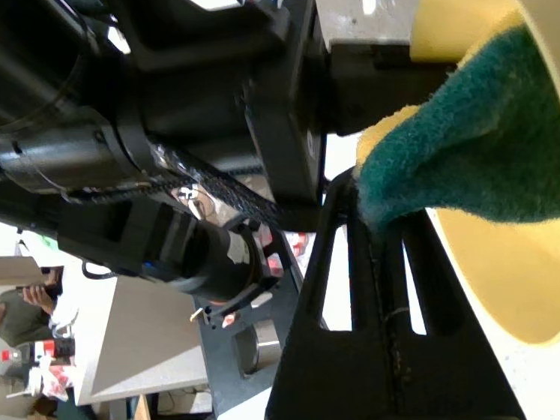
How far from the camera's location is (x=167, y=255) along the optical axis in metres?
0.477

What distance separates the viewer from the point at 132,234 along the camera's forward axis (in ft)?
1.476

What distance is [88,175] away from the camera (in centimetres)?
22.2

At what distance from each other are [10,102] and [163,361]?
173.3 cm

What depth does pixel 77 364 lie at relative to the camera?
1.618 metres

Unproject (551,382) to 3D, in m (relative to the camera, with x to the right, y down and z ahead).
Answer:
(0.155, 0.099, 0.264)

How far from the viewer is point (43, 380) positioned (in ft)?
5.173

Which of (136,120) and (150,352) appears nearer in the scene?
(136,120)

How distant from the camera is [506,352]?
0.293m

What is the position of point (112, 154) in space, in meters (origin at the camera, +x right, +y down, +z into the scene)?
(-0.070, -0.023, 0.209)

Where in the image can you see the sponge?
(479, 151)

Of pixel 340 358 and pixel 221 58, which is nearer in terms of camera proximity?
pixel 340 358

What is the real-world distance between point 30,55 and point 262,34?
82 millimetres

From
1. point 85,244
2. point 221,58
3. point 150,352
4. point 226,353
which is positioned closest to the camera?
point 221,58

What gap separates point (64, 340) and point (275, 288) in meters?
1.362

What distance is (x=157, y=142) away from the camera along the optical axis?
201mm

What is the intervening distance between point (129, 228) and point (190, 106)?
28.4 cm

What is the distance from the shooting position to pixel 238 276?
0.560 meters
